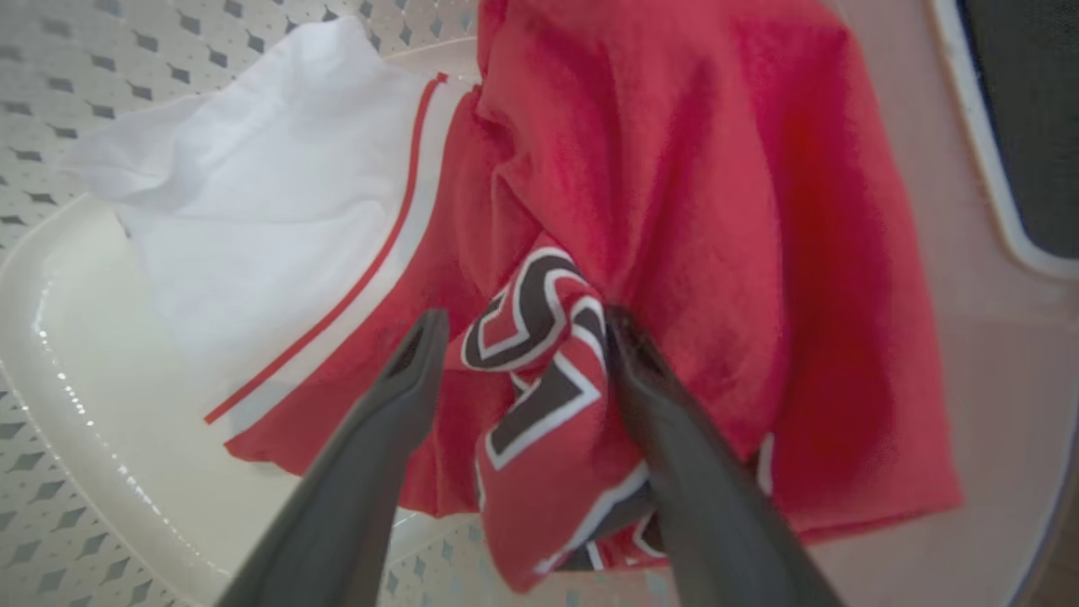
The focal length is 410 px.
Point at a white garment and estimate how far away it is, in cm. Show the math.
Position in the image: (253, 174)
Edge pixels: (147, 273), (416, 118)
Apparent span = sqrt((416 - 147)^2 + (273 - 118)^2) = 310 px
Physical span ≈ 12.4 cm
Distance = focal length * physical span / apparent span = 410 * 12.4 / 310 = 16.4 cm
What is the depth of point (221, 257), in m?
0.163
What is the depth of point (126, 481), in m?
0.155
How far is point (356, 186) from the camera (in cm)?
17.4
